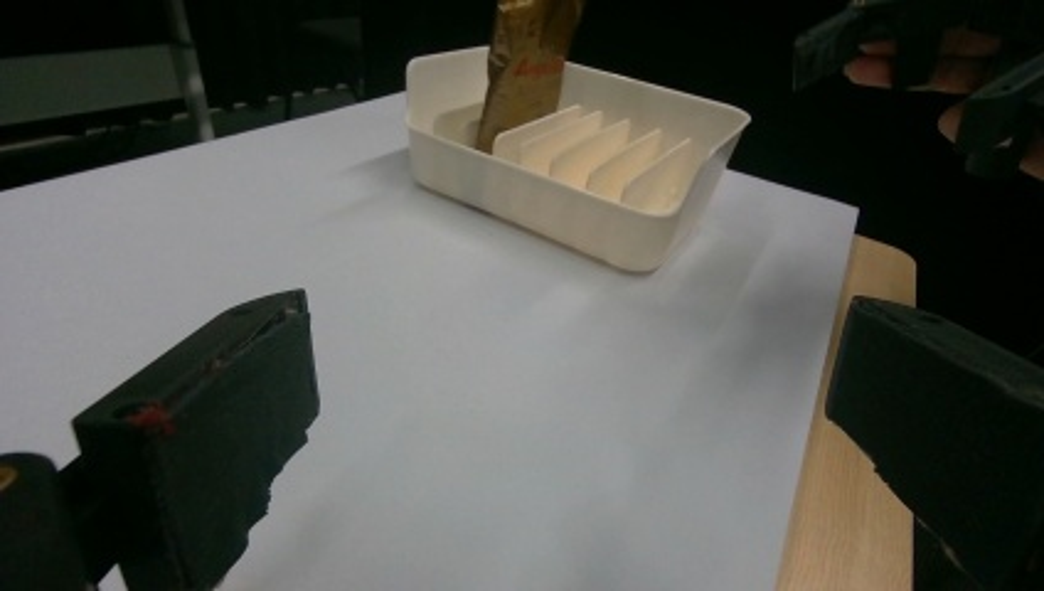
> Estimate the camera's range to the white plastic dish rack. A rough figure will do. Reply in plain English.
About 38 cm from the camera.
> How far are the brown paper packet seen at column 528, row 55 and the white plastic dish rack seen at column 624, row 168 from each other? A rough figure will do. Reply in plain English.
Roughly 11 cm in a straight line.
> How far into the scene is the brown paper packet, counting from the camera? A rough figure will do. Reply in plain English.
Roughly 38 cm from the viewpoint.
